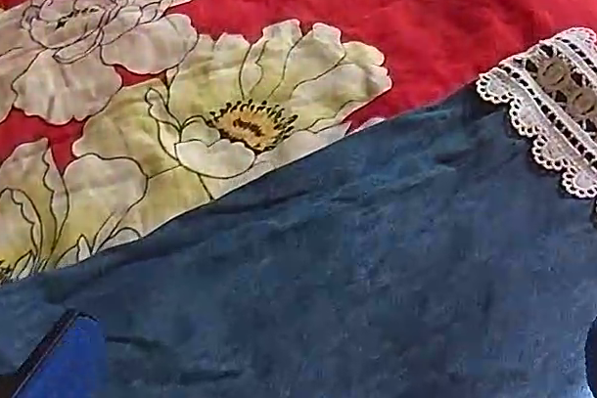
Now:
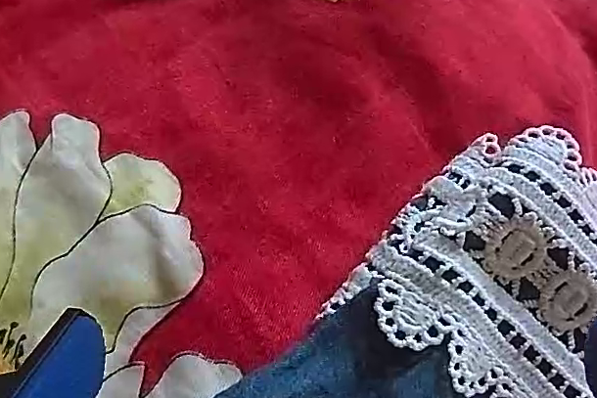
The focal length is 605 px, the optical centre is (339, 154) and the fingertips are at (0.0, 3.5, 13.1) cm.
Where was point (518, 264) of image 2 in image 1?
[555, 82]
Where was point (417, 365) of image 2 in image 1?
[494, 112]
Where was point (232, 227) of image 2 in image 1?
[410, 72]
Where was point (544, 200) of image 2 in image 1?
[570, 51]
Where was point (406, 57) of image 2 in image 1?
[517, 10]
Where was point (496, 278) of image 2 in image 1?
[543, 88]
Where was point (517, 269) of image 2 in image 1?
[555, 85]
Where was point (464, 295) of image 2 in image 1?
[523, 87]
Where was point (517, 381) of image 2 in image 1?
[551, 138]
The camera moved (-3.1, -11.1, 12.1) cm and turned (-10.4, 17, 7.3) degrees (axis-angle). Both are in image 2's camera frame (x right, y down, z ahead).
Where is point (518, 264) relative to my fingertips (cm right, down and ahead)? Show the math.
Match in image 1: (555, 82)
Lens distortion: small
With the camera's turn undone = (555, 82) rotated by (10.4, -17, -7.3) degrees = (354, -42)
Disparity in y = -42 - 264 = -306 px
Pixels from centre = -42 - 154 = -196 px
Depth = (focal length * move down - pixels from centre * move ahead) / disparity = (605 * (-11.1) - (-196) * 12.1) / (-306) = (-6715.5 - (-2371.6)) / (-306) = -4343.9 / (-306) = 14.2 cm
Right of the camera ≈ 4.4 cm
Down from the camera ≈ 2.7 cm
Offset = (right, down, depth) - fingertips = (4.4, 2.7, 14.2) - (0.0, 3.5, 13.1) = (4.4, -0.8, 1.1) cm
Between the fingers? maybe
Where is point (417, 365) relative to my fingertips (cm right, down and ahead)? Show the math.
Match in image 1: (494, 112)
Lens distortion: small
With the camera's turn undone = (494, 112) rotated by (10.4, -17, -7.3) degrees = (299, -7)
Disparity in y = -7 - 365 = -372 px
Pixels from centre = -7 - 154 = -161 px
Depth = (focal length * move down - pixels from centre * move ahead) / disparity = (605 * (-11.1) - (-161) * 12.1) / (-372) = (-6715.5 - (-1948.1)) / (-372) = -4767.4 / (-372) = 12.8 cm
Right of the camera ≈ 1.7 cm
Down from the camera ≈ 4.7 cm
Offset = (right, down, depth) - fingertips = (1.7, 4.7, 12.8) - (0.0, 3.5, 13.1) = (1.7, 1.2, -0.3) cm
Between the fingers? maybe
